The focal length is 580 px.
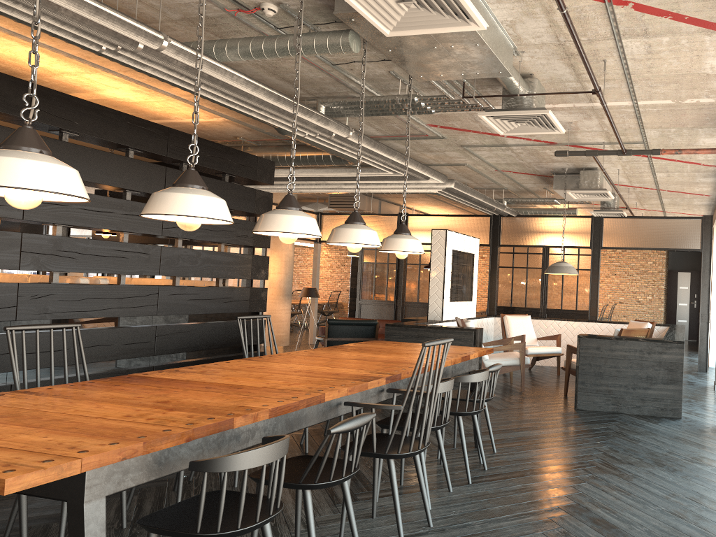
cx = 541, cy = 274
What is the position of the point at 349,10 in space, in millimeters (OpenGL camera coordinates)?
(-1114, 1518, -3351)

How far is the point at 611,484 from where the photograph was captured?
3988mm

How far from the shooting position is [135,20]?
11.2 feet

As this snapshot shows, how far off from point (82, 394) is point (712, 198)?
380 inches

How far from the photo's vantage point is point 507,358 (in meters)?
7.49

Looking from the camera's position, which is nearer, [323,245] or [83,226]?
[83,226]

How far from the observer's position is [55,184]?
6.20 feet

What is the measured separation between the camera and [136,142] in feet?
17.5

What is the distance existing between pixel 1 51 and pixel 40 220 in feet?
5.05

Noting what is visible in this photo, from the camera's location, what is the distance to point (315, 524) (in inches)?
123

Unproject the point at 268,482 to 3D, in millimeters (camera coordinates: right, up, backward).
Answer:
(-1146, -870, -2435)

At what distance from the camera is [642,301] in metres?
15.2

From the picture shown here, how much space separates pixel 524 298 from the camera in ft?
39.8

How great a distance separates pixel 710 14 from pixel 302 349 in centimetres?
978

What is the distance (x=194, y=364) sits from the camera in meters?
6.07

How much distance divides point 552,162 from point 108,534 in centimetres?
638

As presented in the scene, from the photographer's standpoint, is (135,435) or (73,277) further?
(73,277)

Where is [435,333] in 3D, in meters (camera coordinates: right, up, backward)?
(-1.27, -0.70, -6.92)

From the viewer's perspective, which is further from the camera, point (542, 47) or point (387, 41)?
point (542, 47)

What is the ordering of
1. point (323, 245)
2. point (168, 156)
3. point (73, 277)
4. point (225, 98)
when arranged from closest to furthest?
1. point (225, 98)
2. point (73, 277)
3. point (168, 156)
4. point (323, 245)

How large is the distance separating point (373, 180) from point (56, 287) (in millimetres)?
3837

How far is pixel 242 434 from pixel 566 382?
5.32 metres

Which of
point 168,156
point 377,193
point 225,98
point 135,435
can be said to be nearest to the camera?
point 135,435
